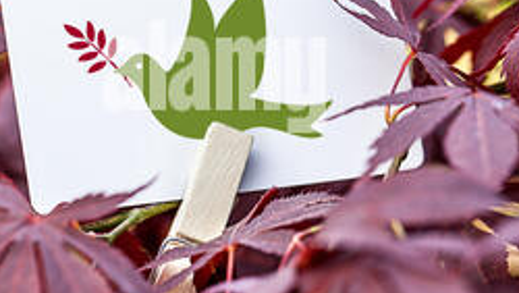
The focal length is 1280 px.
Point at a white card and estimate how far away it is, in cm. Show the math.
Location: (173, 82)
Opposite edges: (15, 86), (401, 44)
Apparent size = sqrt((401 - 15)^2 + (86 - 44)^2) = 388 px
True size ≈ 8.9 cm
Depth = focal length * true size / apparent size = 1280 * 8.9 / 388 = 29.4 cm
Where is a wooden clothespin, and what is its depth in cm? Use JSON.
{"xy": [192, 231], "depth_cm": 28.2}
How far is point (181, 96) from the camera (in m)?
0.292
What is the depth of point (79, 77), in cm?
29.2
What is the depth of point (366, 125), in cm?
29.5
